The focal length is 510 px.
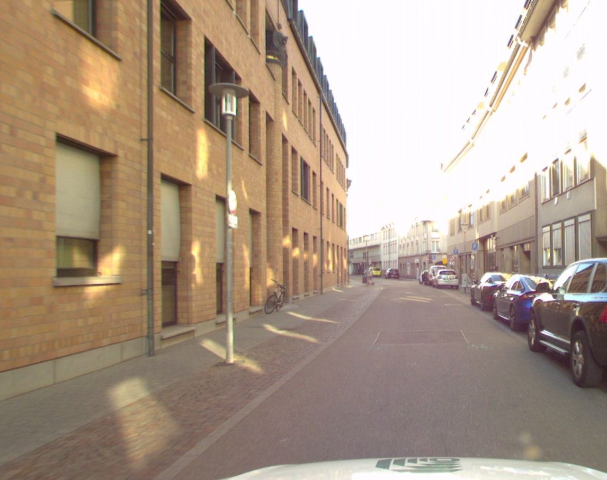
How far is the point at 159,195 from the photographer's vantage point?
11005mm

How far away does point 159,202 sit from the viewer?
36.1 ft

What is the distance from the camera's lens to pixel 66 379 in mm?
8163

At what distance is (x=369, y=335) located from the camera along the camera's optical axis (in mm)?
11830

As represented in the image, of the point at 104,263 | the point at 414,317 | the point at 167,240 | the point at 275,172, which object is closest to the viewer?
the point at 104,263

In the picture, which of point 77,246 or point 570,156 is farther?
point 570,156

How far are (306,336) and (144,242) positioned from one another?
409 centimetres

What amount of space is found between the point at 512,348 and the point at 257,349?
16.5ft

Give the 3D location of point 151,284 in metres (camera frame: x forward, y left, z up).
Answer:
(10.16, 2.63, -0.83)

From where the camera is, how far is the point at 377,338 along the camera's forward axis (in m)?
11.2

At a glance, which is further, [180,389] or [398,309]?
[398,309]

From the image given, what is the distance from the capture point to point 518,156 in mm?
25415

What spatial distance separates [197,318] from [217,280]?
5.36ft

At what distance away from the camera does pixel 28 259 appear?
758 cm

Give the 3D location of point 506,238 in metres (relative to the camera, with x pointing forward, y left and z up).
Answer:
(29.09, -12.24, 0.12)

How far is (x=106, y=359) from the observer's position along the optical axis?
29.8ft

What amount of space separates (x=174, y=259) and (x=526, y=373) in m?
8.22

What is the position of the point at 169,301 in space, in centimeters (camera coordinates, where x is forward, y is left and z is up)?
(1244, 285, -138)

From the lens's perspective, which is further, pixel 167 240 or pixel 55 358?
pixel 167 240

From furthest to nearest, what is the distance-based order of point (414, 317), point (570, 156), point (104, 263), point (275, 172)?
point (275, 172) > point (570, 156) > point (414, 317) > point (104, 263)

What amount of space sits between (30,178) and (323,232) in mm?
26758

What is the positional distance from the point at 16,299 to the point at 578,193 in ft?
50.1

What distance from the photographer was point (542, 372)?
6.79 metres
